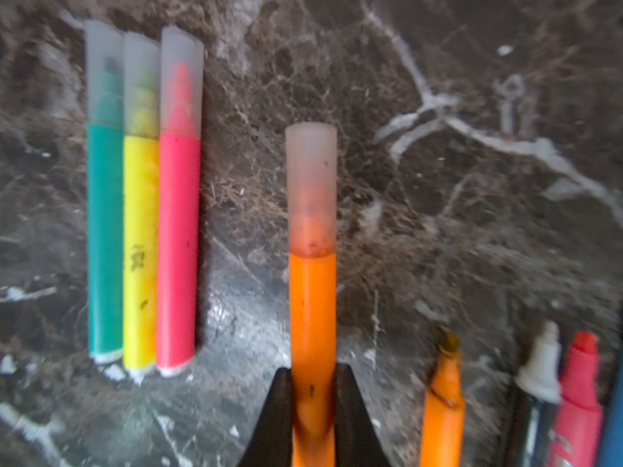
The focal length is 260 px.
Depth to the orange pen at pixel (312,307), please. 0.080 metres
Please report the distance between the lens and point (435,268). 0.112 metres
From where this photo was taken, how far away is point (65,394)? 0.141 metres
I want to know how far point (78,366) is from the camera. 0.138 metres
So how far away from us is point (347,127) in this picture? 0.108 metres
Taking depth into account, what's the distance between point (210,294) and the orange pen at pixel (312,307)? 0.066 metres
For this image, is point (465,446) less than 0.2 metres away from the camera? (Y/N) Y
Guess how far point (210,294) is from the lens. 0.125 metres
